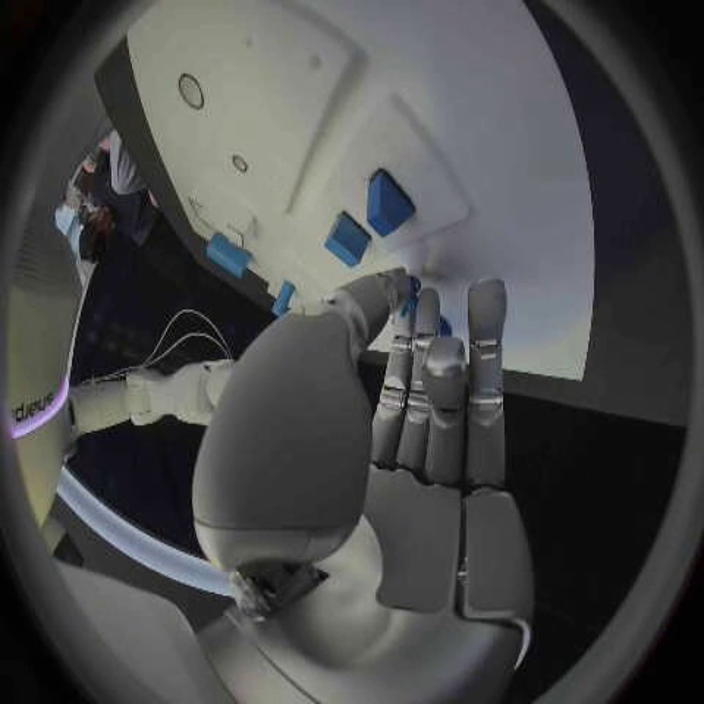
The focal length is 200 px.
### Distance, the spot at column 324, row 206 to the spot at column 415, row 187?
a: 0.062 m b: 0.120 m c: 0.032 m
a

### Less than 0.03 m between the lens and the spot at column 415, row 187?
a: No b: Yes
a

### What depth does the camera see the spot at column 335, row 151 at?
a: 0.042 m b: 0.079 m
b

